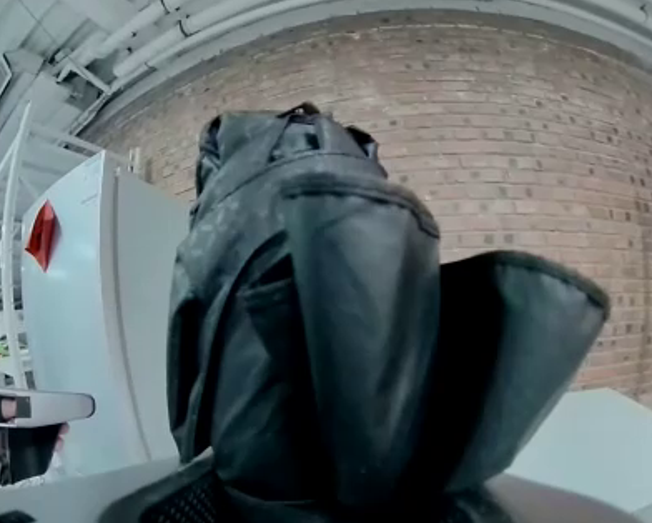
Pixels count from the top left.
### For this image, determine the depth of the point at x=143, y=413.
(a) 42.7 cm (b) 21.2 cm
a

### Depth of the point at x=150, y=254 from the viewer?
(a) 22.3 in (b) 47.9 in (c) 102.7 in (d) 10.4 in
a

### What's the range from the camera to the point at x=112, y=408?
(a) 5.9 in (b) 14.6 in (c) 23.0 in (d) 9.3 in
b

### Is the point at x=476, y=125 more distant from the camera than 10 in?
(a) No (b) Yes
b

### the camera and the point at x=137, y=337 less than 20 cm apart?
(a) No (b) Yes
a

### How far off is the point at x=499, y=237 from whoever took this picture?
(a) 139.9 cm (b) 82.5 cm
b

